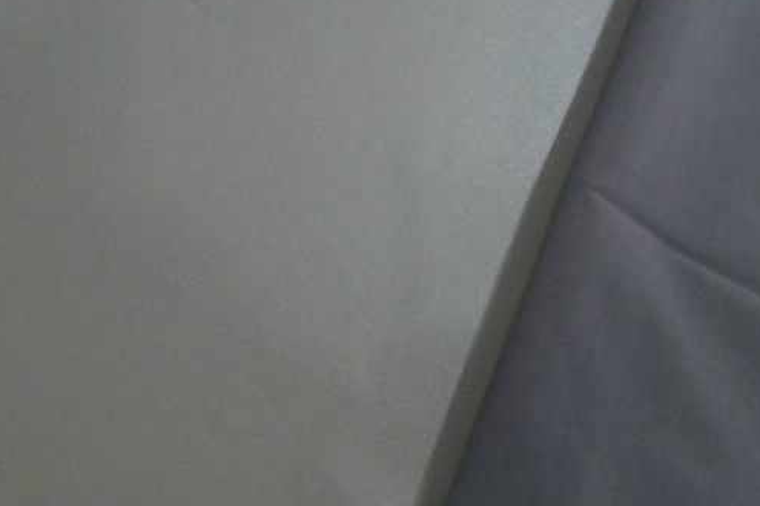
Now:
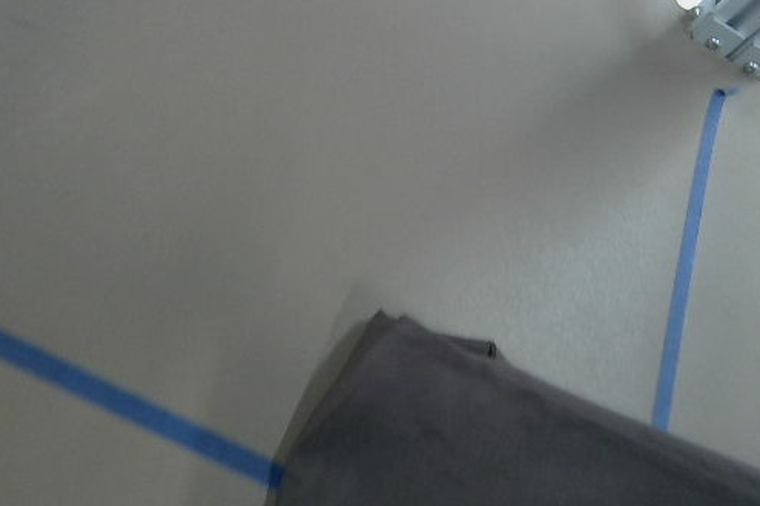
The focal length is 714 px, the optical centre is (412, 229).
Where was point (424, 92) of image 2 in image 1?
out of view
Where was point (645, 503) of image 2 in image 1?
out of view
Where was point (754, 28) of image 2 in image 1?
out of view
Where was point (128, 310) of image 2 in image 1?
out of view
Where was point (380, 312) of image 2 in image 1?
out of view
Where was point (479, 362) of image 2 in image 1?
out of view
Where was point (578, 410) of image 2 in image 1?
out of view
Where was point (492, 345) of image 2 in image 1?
out of view
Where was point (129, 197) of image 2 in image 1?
out of view
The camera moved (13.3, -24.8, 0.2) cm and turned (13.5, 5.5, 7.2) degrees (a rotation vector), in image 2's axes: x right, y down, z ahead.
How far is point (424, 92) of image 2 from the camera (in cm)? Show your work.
Same point in image 1: out of view, so can't triangulate
Depth ≈ 40.1 cm
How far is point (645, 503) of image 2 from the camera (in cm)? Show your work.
Same point in image 1: out of view, so can't triangulate
Depth ≈ 34.3 cm
